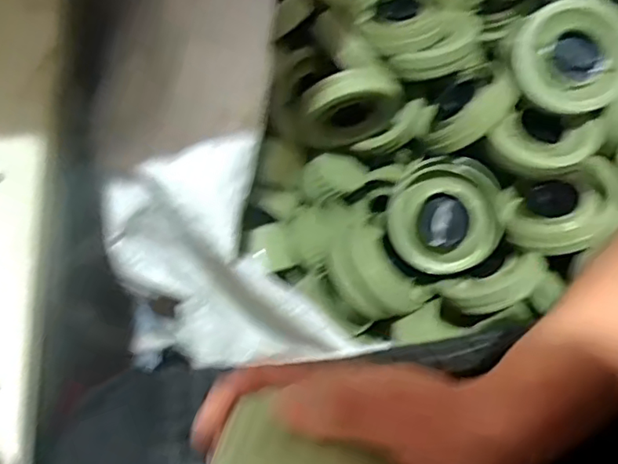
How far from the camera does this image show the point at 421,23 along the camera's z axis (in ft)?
2.475

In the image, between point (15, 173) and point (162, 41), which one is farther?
point (162, 41)

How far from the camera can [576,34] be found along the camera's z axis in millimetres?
704

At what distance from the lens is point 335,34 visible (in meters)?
0.739

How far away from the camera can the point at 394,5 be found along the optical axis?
30.41 inches

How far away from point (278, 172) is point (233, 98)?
244 mm

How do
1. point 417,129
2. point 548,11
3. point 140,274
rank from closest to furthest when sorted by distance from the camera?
1. point 140,274
2. point 548,11
3. point 417,129

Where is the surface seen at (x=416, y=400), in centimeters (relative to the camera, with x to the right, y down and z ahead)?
(4.6, 7.3, 25.1)

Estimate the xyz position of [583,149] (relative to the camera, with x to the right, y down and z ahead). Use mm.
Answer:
(335, -101, 706)

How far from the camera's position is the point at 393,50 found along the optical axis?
29.12 inches

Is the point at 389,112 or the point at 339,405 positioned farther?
the point at 389,112

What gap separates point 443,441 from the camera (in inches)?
9.64

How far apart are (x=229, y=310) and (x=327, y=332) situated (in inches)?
4.59

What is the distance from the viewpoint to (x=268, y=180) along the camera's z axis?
827 mm

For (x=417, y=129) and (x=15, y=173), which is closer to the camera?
(x=15, y=173)

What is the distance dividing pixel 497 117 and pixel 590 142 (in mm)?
114

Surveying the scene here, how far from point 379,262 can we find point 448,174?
0.141 metres

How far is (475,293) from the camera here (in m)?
0.724

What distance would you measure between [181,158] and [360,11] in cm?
40.4

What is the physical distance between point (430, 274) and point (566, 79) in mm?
292

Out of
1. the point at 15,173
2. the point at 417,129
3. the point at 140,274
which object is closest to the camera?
the point at 15,173

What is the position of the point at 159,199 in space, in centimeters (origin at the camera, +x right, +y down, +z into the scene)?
(-14.5, -3.2, 56.2)

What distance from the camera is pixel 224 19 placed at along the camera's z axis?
639 mm
